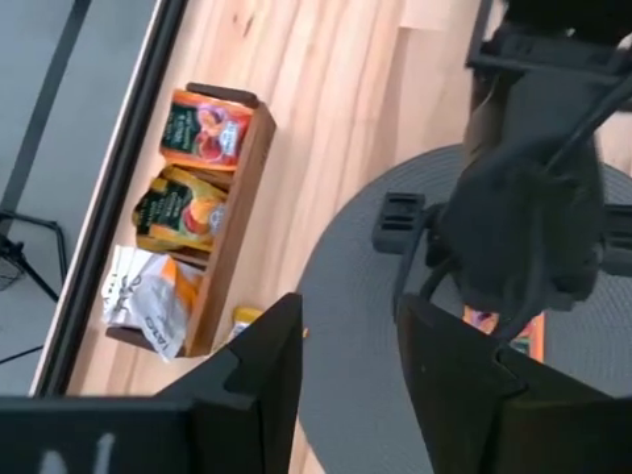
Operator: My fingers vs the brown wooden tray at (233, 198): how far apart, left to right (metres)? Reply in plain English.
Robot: Relative to the jaws, the side-to-side position of the brown wooden tray at (233, 198) is 0.082 m left.
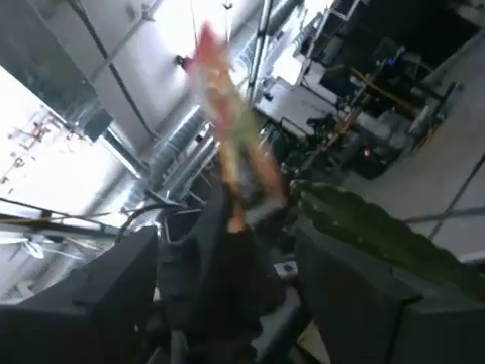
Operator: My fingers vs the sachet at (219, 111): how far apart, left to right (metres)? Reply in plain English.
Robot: Relative to the jaws, the side-to-side position of the sachet at (219, 111) is 0.002 m left.
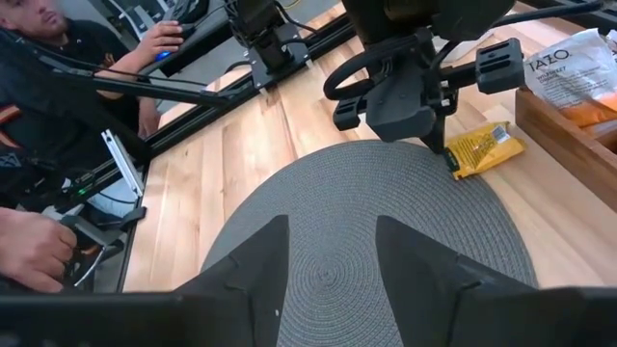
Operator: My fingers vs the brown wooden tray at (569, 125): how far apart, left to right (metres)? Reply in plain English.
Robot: Relative to the jaws, the side-to-side position of the brown wooden tray at (569, 125) is 0.210 m right.
